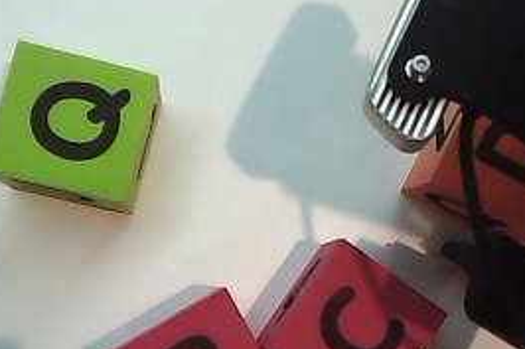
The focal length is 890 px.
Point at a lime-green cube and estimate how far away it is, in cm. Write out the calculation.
Pixel: (75, 119)
Endpoints: (0, 109), (147, 147)
Apparent span = √((147 - 0)² + (147 - 109)²) = 152 px
True span ≈ 5.4 cm
Distance = focal length · true span / apparent span = 890 · 5.4 / 152 = 31.6 cm
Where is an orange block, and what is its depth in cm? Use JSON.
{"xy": [520, 184], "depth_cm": 33.3}
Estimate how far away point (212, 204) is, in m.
0.380
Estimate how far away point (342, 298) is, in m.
0.332
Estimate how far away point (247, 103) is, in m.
0.388
